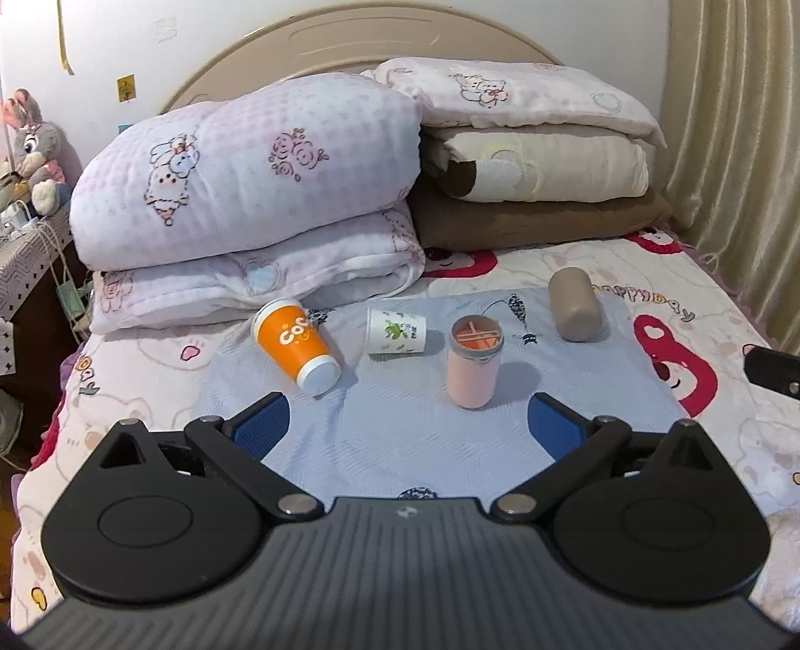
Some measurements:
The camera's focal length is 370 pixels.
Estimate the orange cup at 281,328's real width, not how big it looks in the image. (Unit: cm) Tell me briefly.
I'd put it at 7.0 centimetres.

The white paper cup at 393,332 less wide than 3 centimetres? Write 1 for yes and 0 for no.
0

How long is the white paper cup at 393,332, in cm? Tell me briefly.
around 8.0 centimetres

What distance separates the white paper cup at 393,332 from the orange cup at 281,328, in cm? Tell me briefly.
Straight line: 15.3 centimetres.

